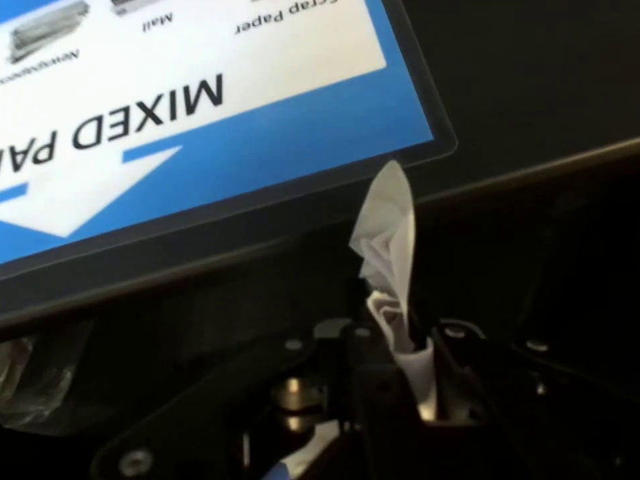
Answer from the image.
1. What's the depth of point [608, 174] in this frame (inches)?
6.2 inches
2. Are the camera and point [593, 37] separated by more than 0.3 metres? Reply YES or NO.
NO
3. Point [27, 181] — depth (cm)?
20.4 centimetres
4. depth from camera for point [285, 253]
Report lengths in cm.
16.5 centimetres
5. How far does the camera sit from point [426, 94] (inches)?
6.9 inches
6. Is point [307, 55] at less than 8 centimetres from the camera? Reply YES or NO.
NO
